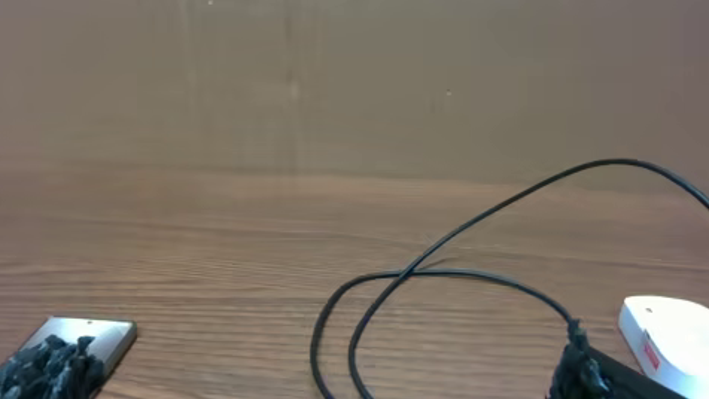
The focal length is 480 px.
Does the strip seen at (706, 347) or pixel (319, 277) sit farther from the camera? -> Pixel (319, 277)
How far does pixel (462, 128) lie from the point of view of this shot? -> 606 mm
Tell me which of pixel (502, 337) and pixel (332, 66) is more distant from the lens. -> Pixel (332, 66)
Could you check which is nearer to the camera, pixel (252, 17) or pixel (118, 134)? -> Pixel (252, 17)
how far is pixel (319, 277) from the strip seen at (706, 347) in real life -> 279 mm
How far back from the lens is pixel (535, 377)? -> 340 mm
